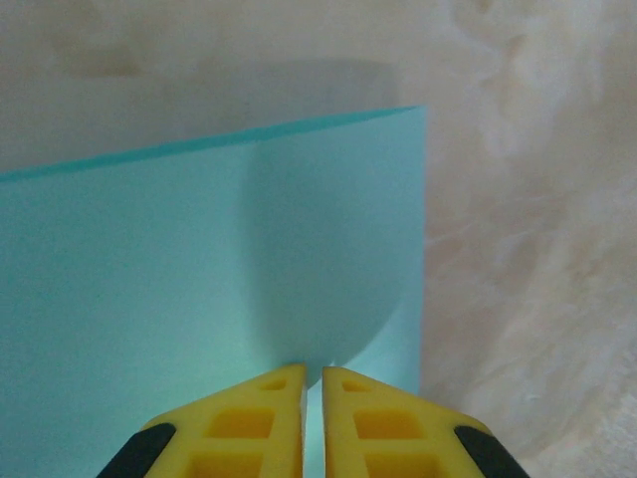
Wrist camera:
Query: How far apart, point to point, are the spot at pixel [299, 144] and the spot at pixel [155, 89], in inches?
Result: Close to 1.2 inches.
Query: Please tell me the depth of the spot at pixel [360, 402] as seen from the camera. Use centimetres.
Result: Approximately 7.2 centimetres.
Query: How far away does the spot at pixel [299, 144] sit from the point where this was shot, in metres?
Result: Its depth is about 0.084 metres.
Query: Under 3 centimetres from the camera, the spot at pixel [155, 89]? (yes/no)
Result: No.
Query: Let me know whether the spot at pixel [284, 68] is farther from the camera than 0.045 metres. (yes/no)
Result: Yes.
